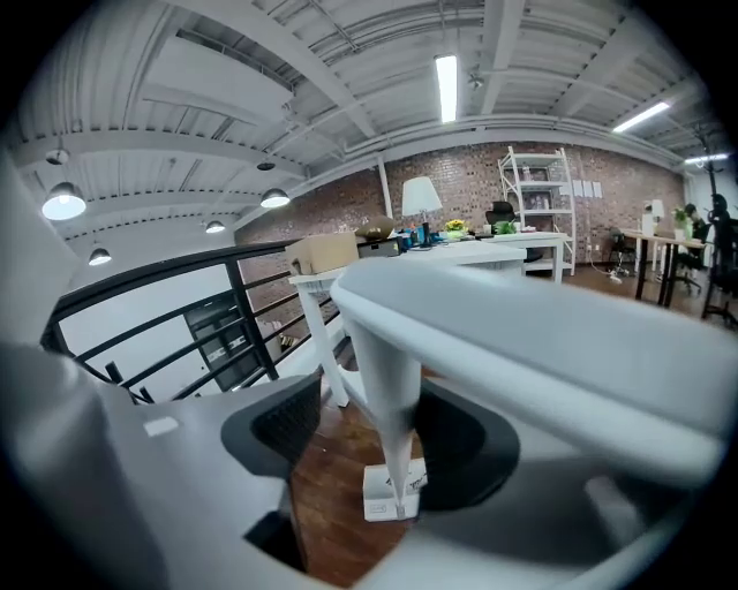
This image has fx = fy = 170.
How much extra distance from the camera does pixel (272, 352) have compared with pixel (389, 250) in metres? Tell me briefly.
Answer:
The gap is 4.67 m.
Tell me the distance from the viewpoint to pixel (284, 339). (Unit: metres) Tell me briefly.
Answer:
Approximately 5.36 m.
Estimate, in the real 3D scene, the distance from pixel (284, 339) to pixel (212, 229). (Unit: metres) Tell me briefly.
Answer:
It comes to 3.91 m.
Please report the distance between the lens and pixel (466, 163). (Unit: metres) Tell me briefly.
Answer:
About 2.42 m from the camera.
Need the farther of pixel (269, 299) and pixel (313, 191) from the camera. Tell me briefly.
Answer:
It's pixel (269, 299).
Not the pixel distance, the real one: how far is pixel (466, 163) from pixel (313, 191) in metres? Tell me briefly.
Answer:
Around 3.29 m, point to point.
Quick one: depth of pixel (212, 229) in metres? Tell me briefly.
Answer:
3.60 m or so.
